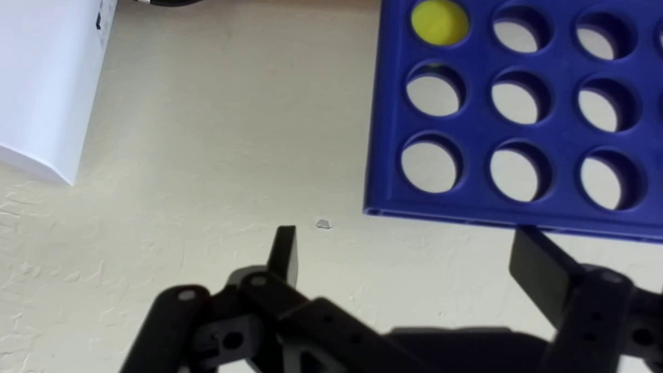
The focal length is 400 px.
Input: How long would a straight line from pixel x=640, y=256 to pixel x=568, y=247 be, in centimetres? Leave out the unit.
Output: 6.8
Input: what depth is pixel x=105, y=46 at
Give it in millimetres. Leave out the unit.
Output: 385
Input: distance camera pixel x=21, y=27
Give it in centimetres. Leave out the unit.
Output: 28.7
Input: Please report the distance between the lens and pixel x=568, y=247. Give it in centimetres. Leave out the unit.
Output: 37.6
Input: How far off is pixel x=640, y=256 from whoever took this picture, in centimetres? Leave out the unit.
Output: 37.5
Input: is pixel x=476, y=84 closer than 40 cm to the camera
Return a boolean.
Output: true
